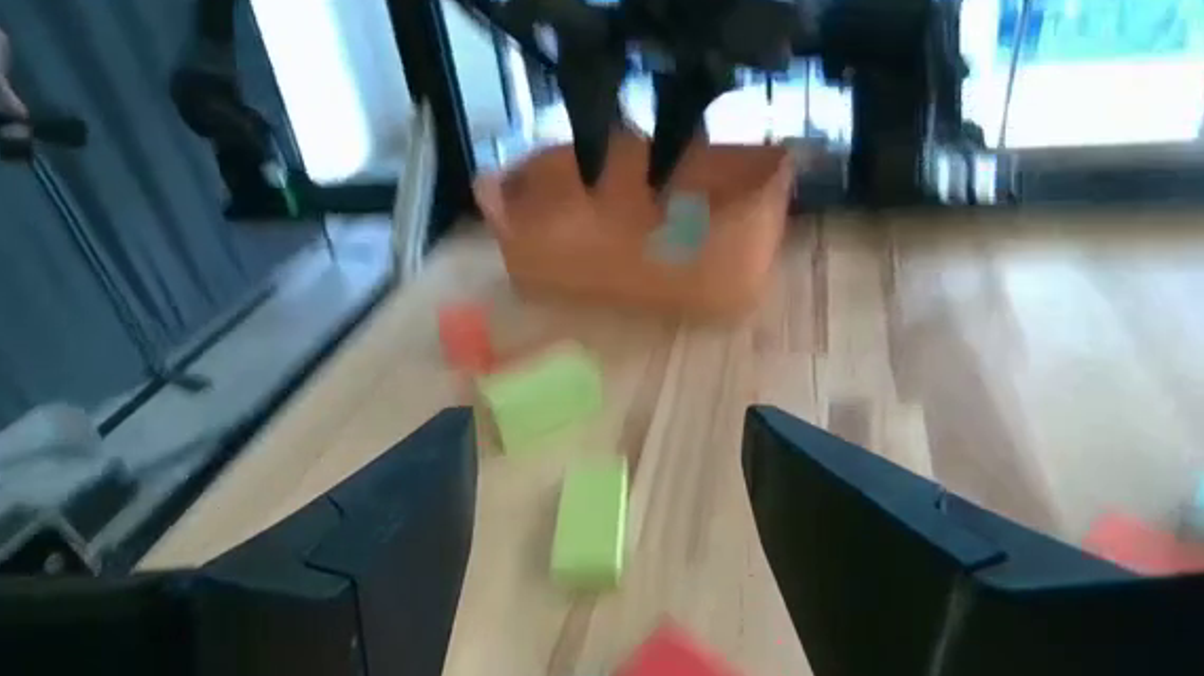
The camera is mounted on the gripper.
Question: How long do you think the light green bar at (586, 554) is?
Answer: ~5.7 cm

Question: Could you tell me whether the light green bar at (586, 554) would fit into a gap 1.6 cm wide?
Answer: no

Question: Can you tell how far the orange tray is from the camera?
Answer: ~41.9 cm

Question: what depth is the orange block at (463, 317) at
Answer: ~42.3 cm

